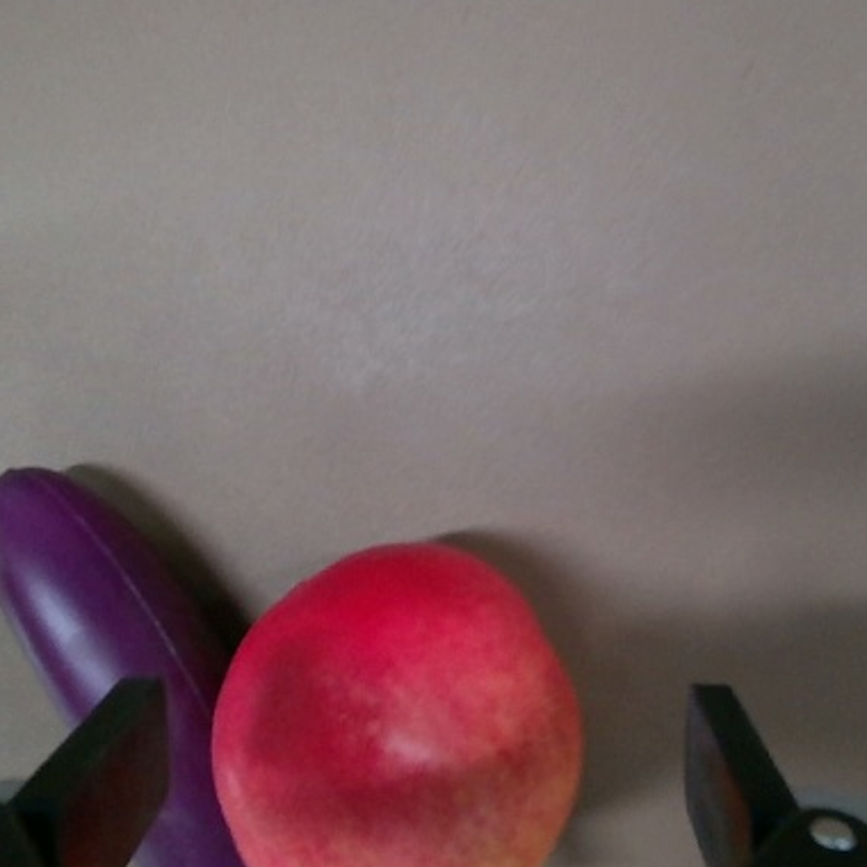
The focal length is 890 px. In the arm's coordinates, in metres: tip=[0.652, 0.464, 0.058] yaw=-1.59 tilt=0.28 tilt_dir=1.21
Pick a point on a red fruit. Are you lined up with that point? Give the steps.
Red fruit: at (398, 731)
Spot straight below the gripper: (433, 703)
Gap right in the picture ≈ -0.005 m
Gap up in the picture ≈ -0.003 m
Picture right, in the arm's axes = (cos(yaw), sin(yaw)) = (cos(-1.59), sin(-1.59)) = (-0.019, -1.000)
Picture up, in the arm's axes = (-sin(yaw), cos(yaw)) = (1.000, -0.019)
Move = gap right × picture right + gap up × picture up = -0.005 × (-0.019, -1.000) + (-0.003) × (1.000, -0.019) = (-0.003, 0.005) m
New position = tip + move = (0.652, 0.464) + (-0.003, 0.005) = (0.649, 0.469) m
Length of the move = √((-0.003)² + 0.005²) = 0.006 m
Lined up (within 0.02 m)? 0.006 < 0.02, so yes
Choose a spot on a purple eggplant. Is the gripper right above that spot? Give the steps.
Purple eggplant: at (99, 612)
Spot straight below the gripper: (433, 703)
Gap right in the picture ≈ -0.095 m
Gap up in the picture ≈ 0.004 m
Picture right, in the arm's axes = (cos(yaw), sin(yaw)) = (cos(-1.59), sin(-1.59)) = (-0.019, -1.000)
Picture up, in the arm's axes = (-sin(yaw), cos(yaw)) = (1.000, -0.019)
Move = gap right × picture right + gap up × picture up = -0.095 × (-0.019, -1.000) + 0.004 × (1.000, -0.019) = (0.006, 0.095) m
New position = tip + move = (0.652, 0.464) + (0.006, 0.095) = (0.658, 0.559) m
Length of the move = √(0.006² + 0.095²) = 0.095 m
Lined up (within 0.02 m)? 0.095 ≥ 0.02, so no
